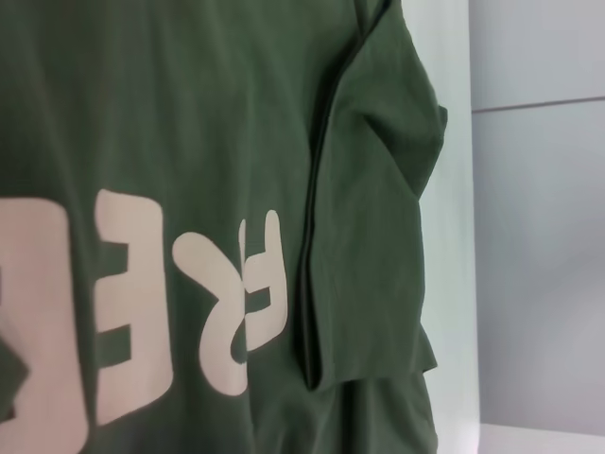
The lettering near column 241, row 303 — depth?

Estimated at 18.0 cm.

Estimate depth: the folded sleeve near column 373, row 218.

That's 27.5 cm.

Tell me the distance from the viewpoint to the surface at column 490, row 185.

Approximately 69.1 cm.

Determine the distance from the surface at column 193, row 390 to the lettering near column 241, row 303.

approx 3.2 cm

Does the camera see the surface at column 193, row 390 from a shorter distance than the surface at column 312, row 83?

Yes.

